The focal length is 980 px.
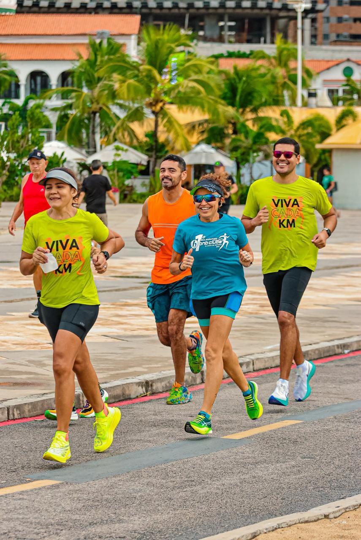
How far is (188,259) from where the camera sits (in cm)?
686

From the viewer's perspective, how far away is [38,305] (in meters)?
6.47

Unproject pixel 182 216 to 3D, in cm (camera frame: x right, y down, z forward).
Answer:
(1, -43, 786)

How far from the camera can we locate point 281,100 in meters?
50.8

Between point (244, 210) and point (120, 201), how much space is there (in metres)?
38.7

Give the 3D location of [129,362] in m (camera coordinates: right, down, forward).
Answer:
(-0.47, 0.87, 9.16)

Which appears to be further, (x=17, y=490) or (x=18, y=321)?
(x=18, y=321)

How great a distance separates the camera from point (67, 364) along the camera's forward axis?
19.9 ft

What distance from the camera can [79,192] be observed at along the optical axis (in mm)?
6727

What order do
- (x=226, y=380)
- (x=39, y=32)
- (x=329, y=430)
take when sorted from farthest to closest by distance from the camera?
(x=39, y=32)
(x=226, y=380)
(x=329, y=430)

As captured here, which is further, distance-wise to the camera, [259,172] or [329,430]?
[259,172]

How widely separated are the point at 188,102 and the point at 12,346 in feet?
116

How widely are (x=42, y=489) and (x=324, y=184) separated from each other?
114ft

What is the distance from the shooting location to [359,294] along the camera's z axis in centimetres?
1482

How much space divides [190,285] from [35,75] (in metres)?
61.0

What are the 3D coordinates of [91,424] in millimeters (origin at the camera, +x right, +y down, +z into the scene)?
(-658, 1143, 7234)

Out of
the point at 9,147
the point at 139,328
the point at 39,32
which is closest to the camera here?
the point at 139,328

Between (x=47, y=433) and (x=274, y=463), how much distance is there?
1785 mm

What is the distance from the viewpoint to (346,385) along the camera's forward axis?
341 inches

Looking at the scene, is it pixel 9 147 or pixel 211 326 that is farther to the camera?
pixel 9 147

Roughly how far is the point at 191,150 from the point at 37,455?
38.8 m

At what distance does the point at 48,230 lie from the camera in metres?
6.23

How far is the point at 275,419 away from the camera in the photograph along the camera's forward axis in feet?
24.1
